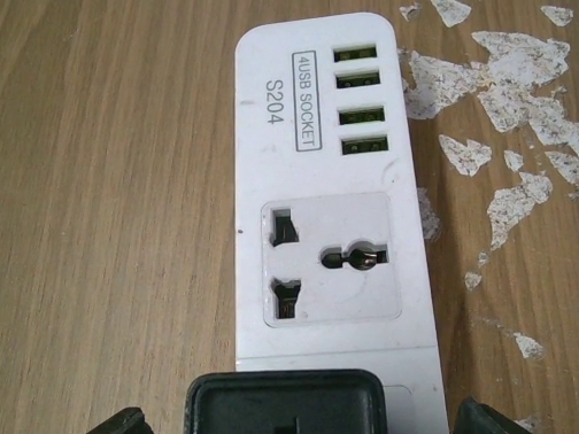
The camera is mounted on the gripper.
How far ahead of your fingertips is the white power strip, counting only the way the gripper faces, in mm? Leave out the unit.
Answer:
28
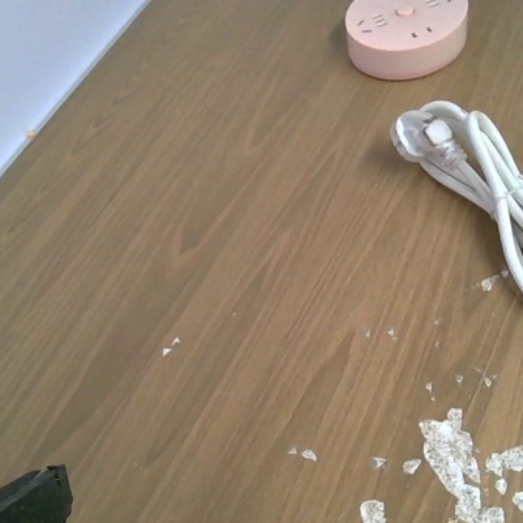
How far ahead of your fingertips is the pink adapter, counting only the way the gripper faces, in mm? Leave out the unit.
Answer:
403
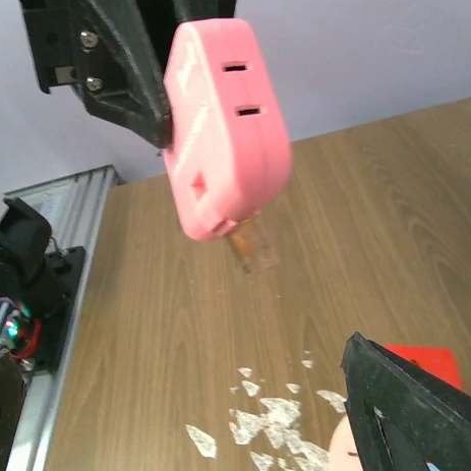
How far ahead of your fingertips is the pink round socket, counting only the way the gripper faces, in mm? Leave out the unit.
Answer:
112
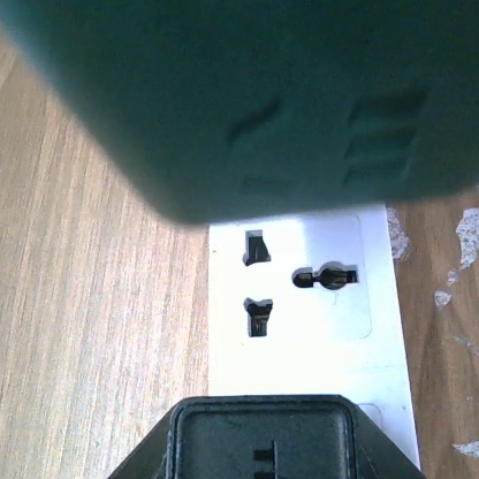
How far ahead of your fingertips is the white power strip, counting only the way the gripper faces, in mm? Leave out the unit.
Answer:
23
